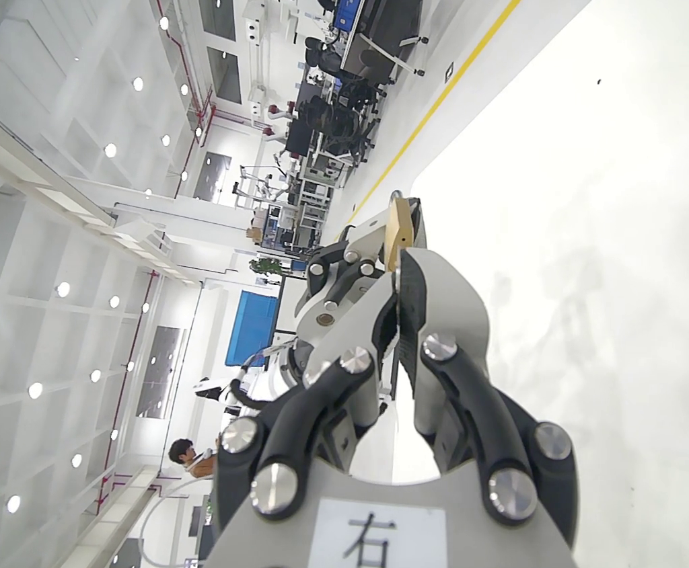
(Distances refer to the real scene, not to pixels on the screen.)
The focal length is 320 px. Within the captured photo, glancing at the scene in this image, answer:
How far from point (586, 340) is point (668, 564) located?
0.526ft

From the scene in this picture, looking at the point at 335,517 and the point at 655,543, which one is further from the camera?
the point at 655,543

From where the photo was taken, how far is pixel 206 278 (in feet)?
23.768

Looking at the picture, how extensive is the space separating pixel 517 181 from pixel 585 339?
0.211 m

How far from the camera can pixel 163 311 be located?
721.5 centimetres

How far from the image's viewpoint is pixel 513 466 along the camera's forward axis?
0.234 ft

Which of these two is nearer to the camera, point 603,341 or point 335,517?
point 335,517

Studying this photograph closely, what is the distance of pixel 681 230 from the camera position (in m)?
0.189

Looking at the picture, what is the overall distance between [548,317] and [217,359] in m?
7.390

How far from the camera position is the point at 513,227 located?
1.210ft

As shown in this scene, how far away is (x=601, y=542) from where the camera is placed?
215 mm

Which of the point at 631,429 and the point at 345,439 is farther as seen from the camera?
the point at 631,429

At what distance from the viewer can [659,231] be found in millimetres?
204

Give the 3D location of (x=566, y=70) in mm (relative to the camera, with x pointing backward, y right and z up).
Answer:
(-310, 245, 237)

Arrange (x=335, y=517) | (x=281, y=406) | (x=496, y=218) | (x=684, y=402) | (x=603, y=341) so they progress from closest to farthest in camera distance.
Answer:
1. (x=335, y=517)
2. (x=281, y=406)
3. (x=684, y=402)
4. (x=603, y=341)
5. (x=496, y=218)

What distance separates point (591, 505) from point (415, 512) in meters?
0.273

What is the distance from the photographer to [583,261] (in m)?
0.267

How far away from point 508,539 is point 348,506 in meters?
0.034

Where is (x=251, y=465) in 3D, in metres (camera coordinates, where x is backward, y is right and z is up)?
(-0.086, -0.024, -0.047)

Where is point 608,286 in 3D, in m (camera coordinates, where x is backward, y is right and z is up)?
(-0.241, 0.219, -0.002)

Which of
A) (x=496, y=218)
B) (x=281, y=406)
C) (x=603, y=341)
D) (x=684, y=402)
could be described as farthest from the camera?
(x=496, y=218)

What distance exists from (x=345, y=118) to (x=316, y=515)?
210.60 inches

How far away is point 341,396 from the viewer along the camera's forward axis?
0.094 metres
